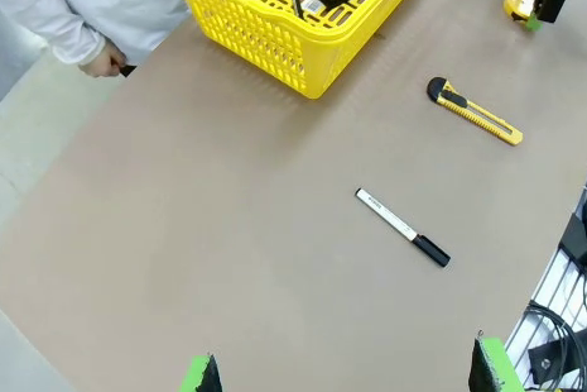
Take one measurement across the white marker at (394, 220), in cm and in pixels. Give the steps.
True span ≈ 13.4 cm
Edges: (359, 191), (447, 263)
Span in the image = √((447 − 359)² + (263 − 191)²) = 114 px
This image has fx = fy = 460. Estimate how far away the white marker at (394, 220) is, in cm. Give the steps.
Depth = focal length × true span ÷ span in the image = 460 × 13.4 ÷ 114 = 54.1 cm
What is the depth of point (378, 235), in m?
0.53
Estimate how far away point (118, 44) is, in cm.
73.1
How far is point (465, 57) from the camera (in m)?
0.60
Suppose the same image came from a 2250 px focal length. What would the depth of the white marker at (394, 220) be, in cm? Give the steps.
Depth = focal length × true span ÷ span in the image = 2250 × 13.4 ÷ 114 = 264.5 cm
